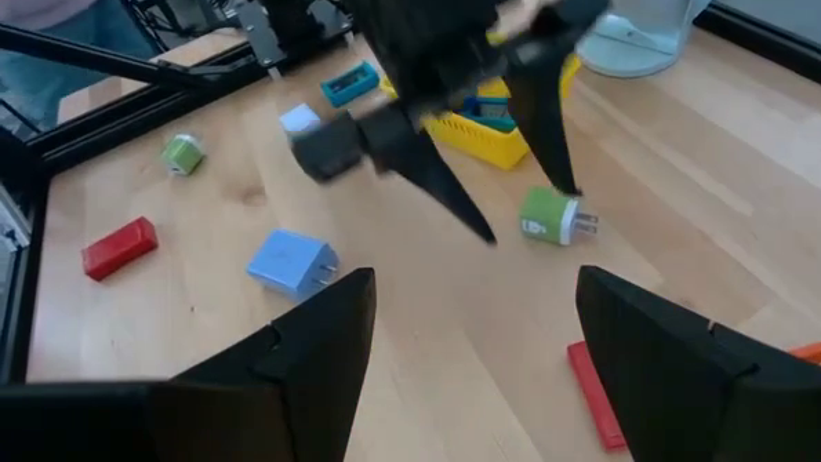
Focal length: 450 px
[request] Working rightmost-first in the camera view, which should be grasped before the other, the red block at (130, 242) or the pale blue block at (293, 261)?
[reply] The pale blue block
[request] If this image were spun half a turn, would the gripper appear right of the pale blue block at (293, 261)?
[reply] No
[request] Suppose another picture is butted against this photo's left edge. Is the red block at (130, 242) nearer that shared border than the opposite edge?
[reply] Yes
